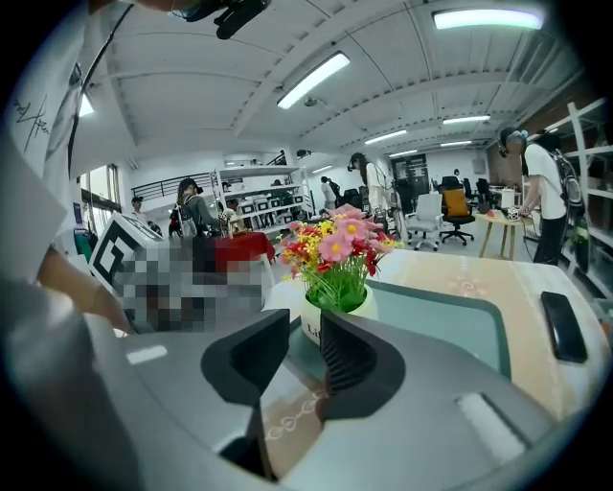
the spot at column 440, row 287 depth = 0.25m
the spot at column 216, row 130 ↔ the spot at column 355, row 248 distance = 3.63m
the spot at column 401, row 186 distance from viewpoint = 2.64m
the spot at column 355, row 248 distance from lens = 0.15m
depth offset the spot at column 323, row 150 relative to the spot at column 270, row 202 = 1.24m
